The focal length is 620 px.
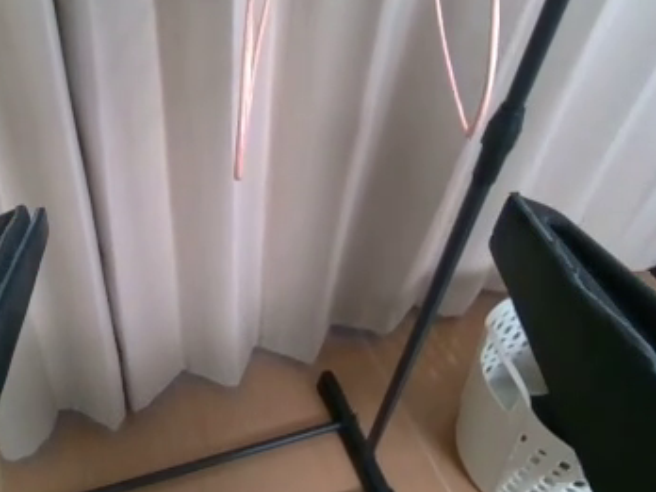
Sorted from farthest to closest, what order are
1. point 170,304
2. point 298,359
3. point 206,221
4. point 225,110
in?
point 298,359, point 170,304, point 206,221, point 225,110

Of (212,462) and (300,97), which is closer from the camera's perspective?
(300,97)

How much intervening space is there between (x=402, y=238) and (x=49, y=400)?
75.1 centimetres

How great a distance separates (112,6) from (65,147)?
178 millimetres

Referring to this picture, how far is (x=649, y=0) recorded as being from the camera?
1012 millimetres

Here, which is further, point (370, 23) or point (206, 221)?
point (206, 221)

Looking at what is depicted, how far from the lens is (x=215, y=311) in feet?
3.620

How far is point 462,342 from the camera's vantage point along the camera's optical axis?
5.017 feet

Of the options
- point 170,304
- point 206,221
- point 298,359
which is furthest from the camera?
point 298,359

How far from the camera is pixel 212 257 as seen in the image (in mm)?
1001

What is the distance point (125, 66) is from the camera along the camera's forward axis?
27.59 inches

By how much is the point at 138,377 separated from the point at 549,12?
896mm

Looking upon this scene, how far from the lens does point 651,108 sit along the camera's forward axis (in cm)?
123.3

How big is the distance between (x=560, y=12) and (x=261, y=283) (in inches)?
29.43

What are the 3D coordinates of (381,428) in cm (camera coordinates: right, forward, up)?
(9.1, 113.6, -33.0)

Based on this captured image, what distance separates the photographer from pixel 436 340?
4.989ft

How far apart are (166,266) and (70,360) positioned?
26.0cm

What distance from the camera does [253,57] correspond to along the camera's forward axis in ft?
2.530

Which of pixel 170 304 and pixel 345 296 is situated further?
pixel 345 296

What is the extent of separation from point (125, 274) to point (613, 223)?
1.133 meters

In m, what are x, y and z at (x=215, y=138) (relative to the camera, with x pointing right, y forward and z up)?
(-0.155, 0.827, 0.147)

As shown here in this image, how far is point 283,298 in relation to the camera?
1219 mm

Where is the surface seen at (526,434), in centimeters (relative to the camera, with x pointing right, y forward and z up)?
(30.6, 102.8, -29.7)
